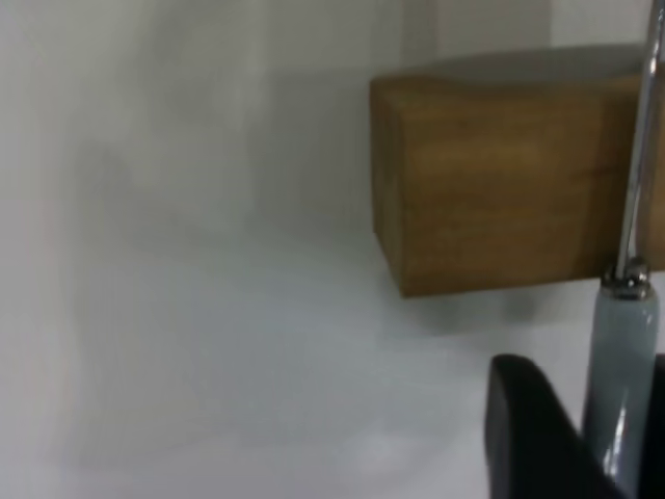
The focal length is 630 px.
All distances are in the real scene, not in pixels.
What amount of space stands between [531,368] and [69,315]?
0.099 metres

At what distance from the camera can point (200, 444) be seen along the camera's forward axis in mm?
161

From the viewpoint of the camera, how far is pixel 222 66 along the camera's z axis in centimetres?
12.6

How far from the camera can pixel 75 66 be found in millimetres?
123

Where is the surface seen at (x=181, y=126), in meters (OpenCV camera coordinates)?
(-0.032, -0.027, 0.130)

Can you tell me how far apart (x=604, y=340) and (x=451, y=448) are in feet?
0.226

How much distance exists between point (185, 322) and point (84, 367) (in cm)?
2.6

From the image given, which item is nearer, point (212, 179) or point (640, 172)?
point (640, 172)

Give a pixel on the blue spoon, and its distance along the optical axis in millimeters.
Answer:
[623, 365], 113 millimeters

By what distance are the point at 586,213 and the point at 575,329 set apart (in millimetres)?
57

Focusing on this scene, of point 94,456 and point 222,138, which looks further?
point 94,456

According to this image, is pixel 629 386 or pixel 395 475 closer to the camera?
pixel 629 386

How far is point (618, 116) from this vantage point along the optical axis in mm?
106

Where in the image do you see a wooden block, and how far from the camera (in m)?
(499,186), 0.106 m

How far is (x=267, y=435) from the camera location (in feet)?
0.533

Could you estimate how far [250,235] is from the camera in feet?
0.461

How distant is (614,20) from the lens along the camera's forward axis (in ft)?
0.428

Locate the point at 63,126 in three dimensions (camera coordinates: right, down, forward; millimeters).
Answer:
(-54, -26, 127)

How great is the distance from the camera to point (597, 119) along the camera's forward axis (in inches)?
4.17
